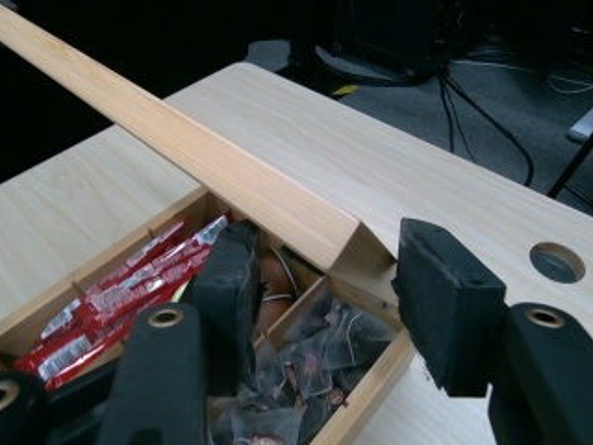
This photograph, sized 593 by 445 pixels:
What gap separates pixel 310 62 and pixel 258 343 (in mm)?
1650

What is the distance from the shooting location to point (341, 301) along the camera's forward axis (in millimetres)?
304

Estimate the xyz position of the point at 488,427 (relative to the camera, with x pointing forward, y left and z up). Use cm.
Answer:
(29.9, -14.3, -15.3)

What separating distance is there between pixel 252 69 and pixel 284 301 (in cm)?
46.7

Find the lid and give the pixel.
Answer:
[180, 147]

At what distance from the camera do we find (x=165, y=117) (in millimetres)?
106

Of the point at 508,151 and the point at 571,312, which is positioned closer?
the point at 571,312

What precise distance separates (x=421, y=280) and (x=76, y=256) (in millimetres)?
421

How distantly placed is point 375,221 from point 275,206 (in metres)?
0.37

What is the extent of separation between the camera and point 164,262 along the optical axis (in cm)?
31.9

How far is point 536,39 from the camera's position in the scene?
5.137 feet

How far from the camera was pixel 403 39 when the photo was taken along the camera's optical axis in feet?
5.43

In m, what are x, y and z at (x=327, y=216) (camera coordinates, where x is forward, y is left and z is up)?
(0.080, -0.006, 0.001)

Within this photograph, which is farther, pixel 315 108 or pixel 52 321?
pixel 315 108

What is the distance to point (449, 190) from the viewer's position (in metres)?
0.46

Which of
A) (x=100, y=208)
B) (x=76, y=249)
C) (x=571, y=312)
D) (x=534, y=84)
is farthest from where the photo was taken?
(x=534, y=84)

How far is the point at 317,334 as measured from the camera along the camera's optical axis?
28.6 cm

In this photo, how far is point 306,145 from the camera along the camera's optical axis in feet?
1.72
